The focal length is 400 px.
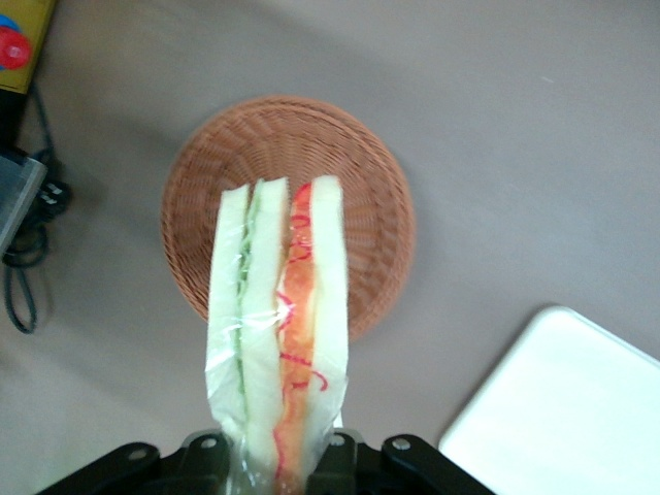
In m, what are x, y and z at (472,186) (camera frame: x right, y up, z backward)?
(0.165, 0.078, -0.470)

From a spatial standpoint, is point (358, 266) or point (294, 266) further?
point (358, 266)

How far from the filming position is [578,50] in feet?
1.410

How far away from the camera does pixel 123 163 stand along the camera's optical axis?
0.514 m

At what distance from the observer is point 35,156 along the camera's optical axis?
0.514 m

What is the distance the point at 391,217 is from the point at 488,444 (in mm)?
336

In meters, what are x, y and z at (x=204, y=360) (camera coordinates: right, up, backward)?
(-0.178, -0.150, -0.556)

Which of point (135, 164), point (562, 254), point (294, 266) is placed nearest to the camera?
point (294, 266)

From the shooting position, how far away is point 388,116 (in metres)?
0.465

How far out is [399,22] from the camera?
1.459ft

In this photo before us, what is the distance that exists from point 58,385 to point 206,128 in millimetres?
456

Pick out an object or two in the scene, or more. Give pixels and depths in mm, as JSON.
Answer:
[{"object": "wrapped sandwich", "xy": [276, 340], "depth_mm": 114}]

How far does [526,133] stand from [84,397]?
700 mm

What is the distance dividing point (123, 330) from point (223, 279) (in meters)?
0.514

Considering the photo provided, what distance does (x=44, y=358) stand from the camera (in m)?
0.585

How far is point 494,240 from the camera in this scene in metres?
0.479

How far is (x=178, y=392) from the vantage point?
0.570 meters

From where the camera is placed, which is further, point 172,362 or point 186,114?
point 172,362
